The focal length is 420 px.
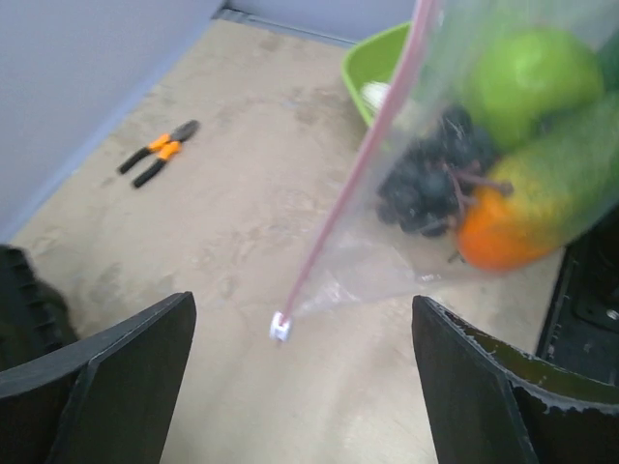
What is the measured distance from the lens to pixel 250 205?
593 mm

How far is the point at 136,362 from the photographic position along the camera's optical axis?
10.2cm

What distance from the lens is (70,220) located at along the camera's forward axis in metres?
0.626

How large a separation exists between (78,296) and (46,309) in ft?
0.442

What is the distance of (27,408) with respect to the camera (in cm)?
6.4

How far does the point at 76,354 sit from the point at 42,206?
0.670 metres

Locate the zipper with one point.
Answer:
(361, 163)

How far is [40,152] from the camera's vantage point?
25.10 inches

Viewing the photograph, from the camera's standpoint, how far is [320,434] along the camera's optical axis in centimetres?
43.7

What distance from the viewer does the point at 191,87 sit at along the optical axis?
2.410 feet

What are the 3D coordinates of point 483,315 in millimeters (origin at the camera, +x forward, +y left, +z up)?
(473, -200, -96)

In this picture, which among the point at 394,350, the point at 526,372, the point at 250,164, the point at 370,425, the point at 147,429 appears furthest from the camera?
the point at 250,164

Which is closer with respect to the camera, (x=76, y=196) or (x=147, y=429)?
(x=147, y=429)

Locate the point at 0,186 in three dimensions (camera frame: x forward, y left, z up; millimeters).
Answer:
(606, 442, 66)

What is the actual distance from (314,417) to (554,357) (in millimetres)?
266

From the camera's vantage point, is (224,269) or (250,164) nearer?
(224,269)

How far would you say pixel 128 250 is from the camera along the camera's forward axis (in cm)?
58.4

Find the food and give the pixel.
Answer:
(541, 188)

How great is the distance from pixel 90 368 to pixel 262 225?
49.2cm
